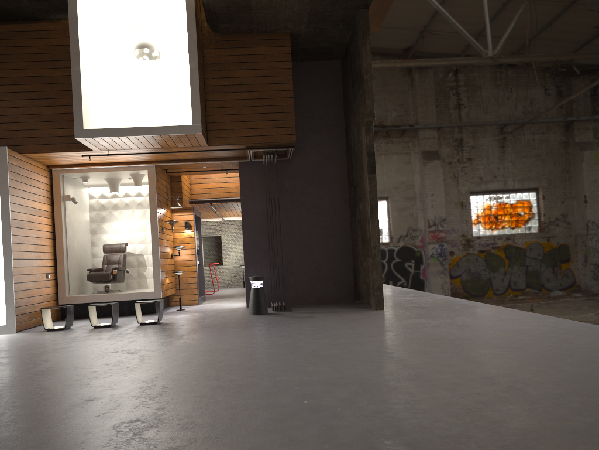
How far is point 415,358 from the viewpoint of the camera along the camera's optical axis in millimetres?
4660

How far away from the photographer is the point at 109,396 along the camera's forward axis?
12.8 feet

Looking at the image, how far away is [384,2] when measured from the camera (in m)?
13.5

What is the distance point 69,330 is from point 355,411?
267 inches

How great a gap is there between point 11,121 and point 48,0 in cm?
223

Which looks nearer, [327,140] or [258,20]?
[258,20]

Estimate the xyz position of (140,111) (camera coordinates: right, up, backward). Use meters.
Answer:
(-3.08, 2.70, -10.00)

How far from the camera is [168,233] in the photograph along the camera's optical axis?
11.6 metres

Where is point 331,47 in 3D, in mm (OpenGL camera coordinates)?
(640, 4011, -10214)

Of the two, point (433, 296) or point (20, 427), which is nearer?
point (20, 427)

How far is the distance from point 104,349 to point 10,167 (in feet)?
14.2

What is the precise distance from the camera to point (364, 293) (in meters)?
9.80

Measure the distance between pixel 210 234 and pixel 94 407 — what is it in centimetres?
1659

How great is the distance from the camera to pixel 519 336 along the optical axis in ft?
17.9

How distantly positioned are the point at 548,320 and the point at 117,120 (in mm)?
8199

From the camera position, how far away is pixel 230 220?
20.1 m

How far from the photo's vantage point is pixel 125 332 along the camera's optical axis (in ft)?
25.5

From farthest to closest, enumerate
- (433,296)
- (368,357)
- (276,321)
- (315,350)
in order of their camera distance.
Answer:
(433,296) > (276,321) > (315,350) > (368,357)

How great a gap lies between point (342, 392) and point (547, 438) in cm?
141

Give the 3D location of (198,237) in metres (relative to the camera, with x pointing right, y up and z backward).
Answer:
(-2.63, 0.35, -13.45)

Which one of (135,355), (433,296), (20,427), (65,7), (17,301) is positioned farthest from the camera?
(433,296)

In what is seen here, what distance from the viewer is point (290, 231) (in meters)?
10.8
